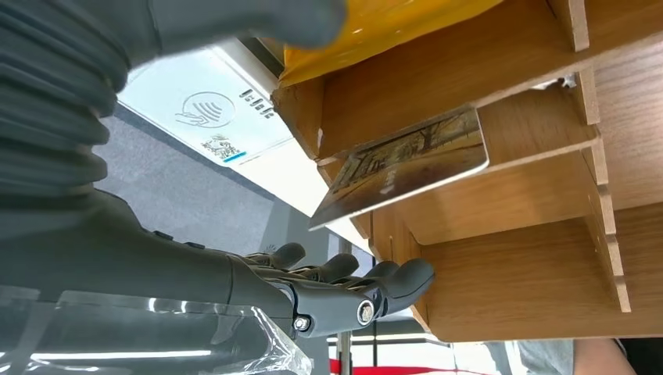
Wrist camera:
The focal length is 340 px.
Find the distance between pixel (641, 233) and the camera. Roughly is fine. approx. 15 centimetres
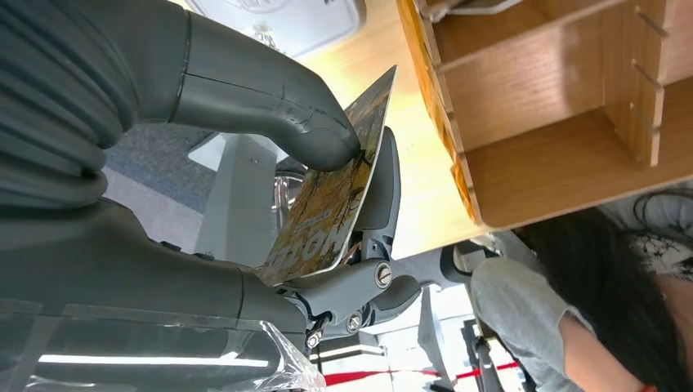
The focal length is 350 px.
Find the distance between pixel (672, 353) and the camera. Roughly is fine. approx. 40 centimetres
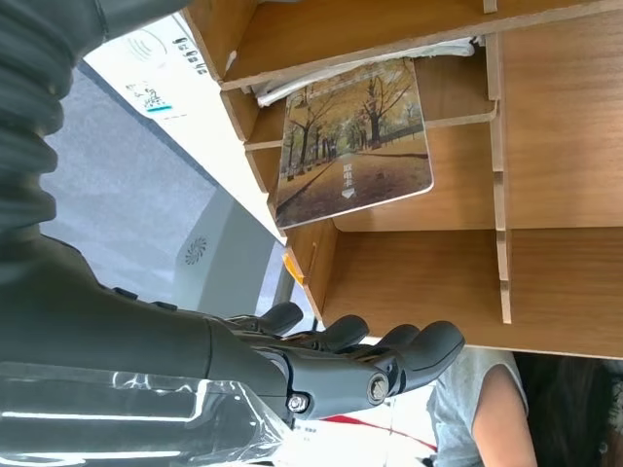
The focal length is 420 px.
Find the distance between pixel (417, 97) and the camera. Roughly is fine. approx. 14 centimetres
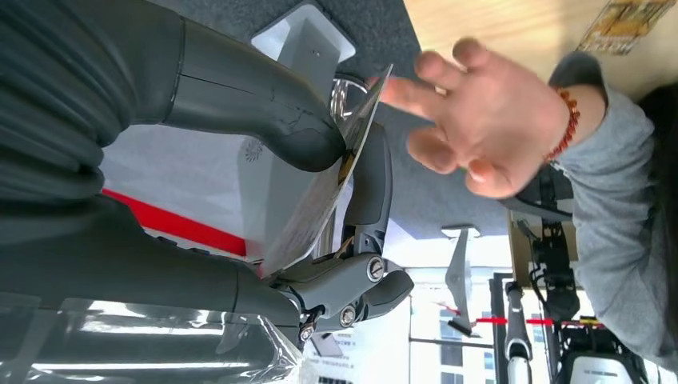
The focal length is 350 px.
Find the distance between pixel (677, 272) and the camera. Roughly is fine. approx. 34 centimetres
